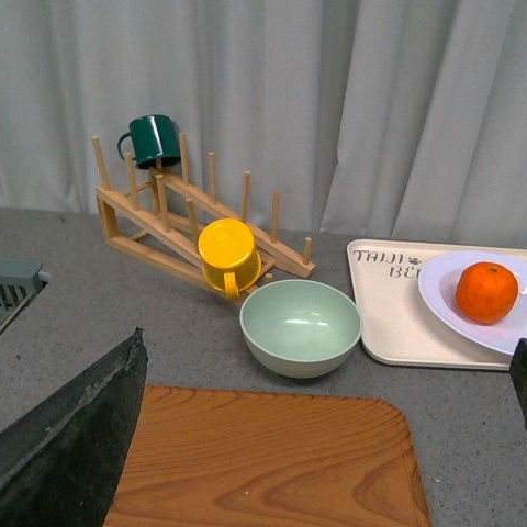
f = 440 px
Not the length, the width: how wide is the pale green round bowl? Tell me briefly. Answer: Somewhere near 5.2 in.
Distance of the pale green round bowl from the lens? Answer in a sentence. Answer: I'd estimate 21.4 in.
